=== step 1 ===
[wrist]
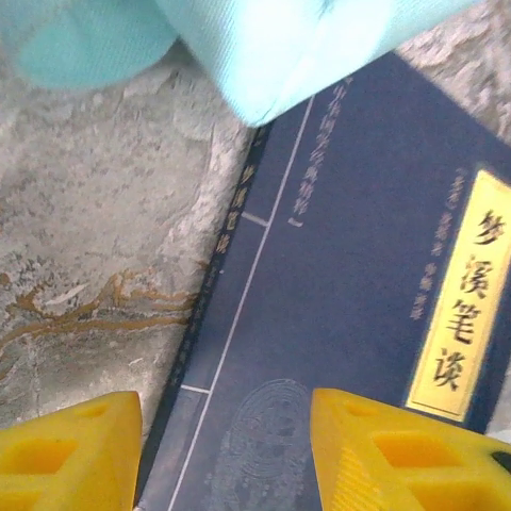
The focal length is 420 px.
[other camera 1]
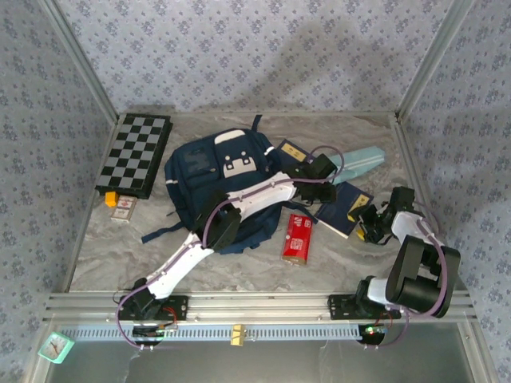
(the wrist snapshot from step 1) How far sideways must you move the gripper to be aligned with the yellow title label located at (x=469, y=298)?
0.092 metres to the right

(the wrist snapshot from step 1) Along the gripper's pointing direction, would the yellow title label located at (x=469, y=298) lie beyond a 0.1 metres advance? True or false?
False

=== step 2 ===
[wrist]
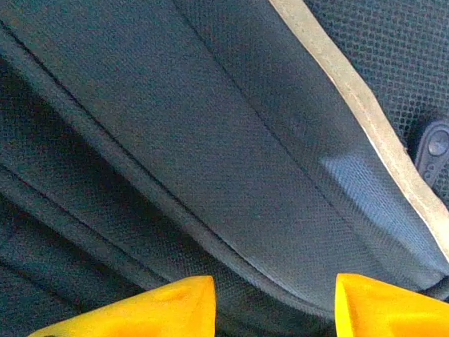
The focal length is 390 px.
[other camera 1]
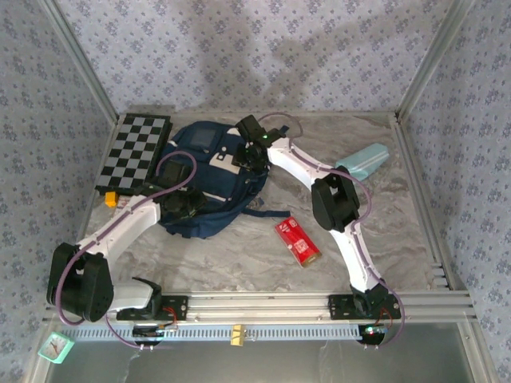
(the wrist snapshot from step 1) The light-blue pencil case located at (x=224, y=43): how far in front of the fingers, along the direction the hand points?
Approximately 0.022 metres

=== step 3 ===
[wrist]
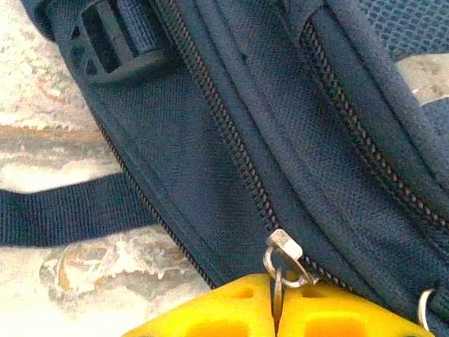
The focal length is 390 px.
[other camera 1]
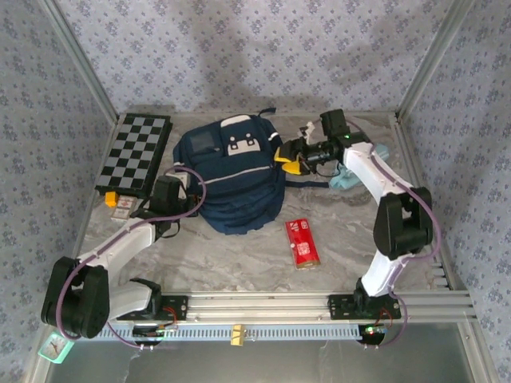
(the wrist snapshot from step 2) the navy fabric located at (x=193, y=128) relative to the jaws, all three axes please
0.020 metres to the left, 0.034 metres up, 0.021 metres forward

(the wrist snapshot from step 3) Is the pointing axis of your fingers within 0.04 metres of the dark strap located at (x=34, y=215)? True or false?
False

